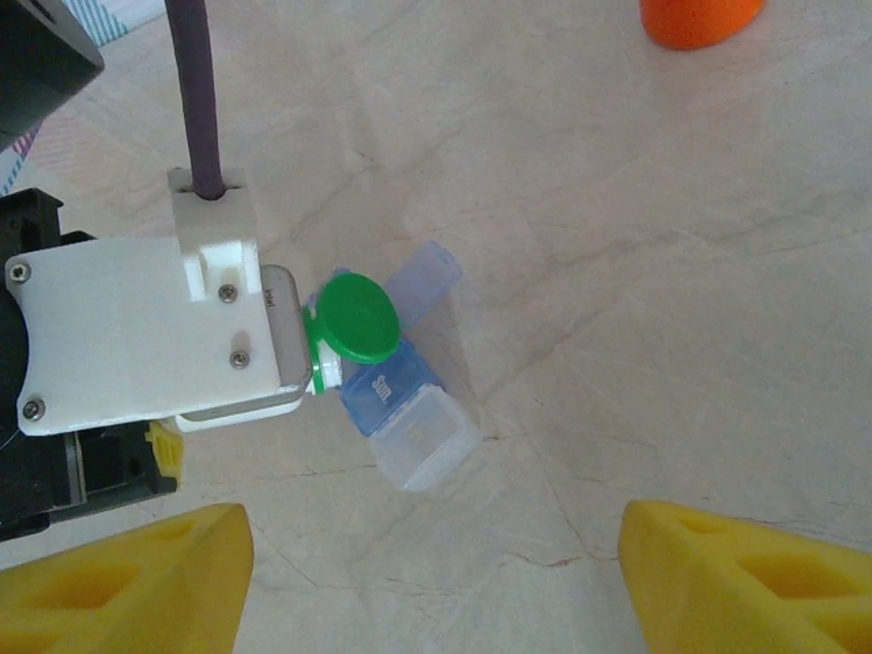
[request] The orange container located at (676, 23) should sit in the middle of the final image. Adding canvas is not allowed, only trimming: which side, right or left?
[reply] left
[request] Would shoving the orange container located at (676, 23) leftward bring it closer to the middle of the picture?
[reply] yes
